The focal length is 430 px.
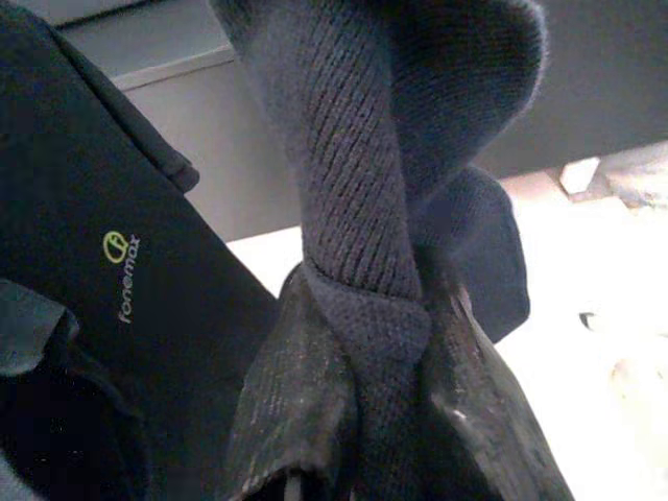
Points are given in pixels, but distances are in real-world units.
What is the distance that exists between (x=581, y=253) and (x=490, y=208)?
32.63 inches

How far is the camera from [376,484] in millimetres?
61

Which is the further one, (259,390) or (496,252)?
(496,252)

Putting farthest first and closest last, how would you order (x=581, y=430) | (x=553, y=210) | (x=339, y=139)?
(x=553, y=210), (x=581, y=430), (x=339, y=139)

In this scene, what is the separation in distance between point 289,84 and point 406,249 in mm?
29

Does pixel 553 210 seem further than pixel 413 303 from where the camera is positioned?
Yes

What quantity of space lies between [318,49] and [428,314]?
0.131 feet

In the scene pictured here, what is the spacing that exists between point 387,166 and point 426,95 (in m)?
0.022

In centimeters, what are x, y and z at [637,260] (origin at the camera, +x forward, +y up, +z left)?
(79.6, -2.4, -56.5)

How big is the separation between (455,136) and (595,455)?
762 mm

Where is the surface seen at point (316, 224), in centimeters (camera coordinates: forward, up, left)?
(6.1, 0.3, 0.3)

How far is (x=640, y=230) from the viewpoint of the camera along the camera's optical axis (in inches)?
32.41

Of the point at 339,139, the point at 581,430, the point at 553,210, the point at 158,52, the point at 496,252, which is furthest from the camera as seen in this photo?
the point at 553,210

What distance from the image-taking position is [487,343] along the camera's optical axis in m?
0.061

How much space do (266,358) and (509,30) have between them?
63 mm

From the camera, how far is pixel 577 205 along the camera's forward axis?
874mm

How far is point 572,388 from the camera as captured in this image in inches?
27.63

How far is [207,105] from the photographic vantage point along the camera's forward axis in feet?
1.611

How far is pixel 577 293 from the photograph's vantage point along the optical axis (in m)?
0.783

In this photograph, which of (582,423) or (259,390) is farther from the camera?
(582,423)

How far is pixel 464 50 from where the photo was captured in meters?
0.069

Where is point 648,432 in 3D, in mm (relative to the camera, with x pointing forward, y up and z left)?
(651, -286, -479)

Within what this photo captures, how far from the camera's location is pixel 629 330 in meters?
0.733
